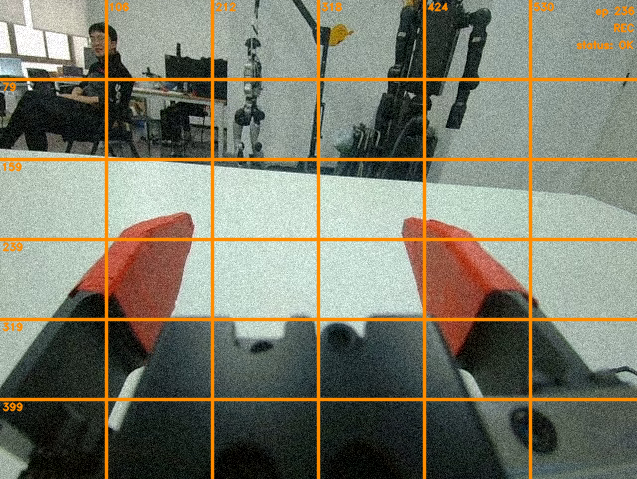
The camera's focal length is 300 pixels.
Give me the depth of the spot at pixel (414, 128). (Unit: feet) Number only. 6.5
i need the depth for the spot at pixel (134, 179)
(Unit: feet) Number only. 1.7
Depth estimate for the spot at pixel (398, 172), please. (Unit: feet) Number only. 7.0
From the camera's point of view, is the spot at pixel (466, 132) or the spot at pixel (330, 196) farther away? spot at pixel (466, 132)
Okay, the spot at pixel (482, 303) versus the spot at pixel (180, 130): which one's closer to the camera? spot at pixel (482, 303)
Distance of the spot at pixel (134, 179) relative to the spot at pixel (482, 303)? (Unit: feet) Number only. 1.8
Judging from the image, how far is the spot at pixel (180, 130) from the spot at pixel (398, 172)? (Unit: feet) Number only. 9.3
